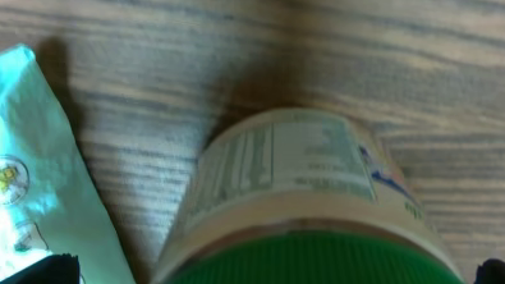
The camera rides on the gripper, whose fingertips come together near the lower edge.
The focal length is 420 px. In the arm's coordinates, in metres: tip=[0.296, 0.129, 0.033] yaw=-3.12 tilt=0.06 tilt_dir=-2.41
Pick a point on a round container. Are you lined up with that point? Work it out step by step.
Round container: at (304, 270)
Spot straight below the gripper: (272, 187)
Offset right in the image ≈ 0.004 m
Offset up in the image ≈ 0.026 m (as if seen from straight overhead; perspective puts the point's pixel below the landing spot)
Image right, in the arm's axes = (cos(yaw), sin(yaw)) = (cos(-3.12), sin(-3.12)) = (-1.000, -0.022)
Image up, in the arm's axes = (-sin(yaw), cos(yaw)) = (0.022, -1.000)
Move = offset right × image right + offset up × image up = 0.004 × (-1.000, -0.022) + 0.026 × (0.022, -1.000) = (-0.003, -0.026) m
Target = tip + move = (0.296, 0.129) + (-0.003, -0.026) = (0.293, 0.103) m
Length of the move = √((-0.003)² + (-0.026)²) = 0.026 m
Lined up (within 0.02 m)? 0.026 ≥ 0.02, so no
